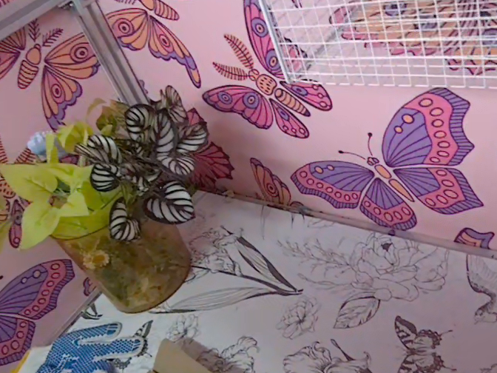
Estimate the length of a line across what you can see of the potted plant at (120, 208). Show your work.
Physical size ≈ 21.5 cm
Edges: (20, 241), (194, 185)
Size in pixels = sqrt((194 - 20)^2 + (241 - 185)^2) = 183 px
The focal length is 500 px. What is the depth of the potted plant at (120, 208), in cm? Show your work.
Distance = focal length * physical size / size in pixels = 500 * 21.5 / 183 = 58.7 cm
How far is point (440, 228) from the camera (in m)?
0.70
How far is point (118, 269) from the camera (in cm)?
72.8
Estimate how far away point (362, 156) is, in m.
0.69
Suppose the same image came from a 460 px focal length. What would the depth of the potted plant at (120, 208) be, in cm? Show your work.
Distance = focal length * physical size / size in pixels = 460 * 21.5 / 183 = 54.0 cm
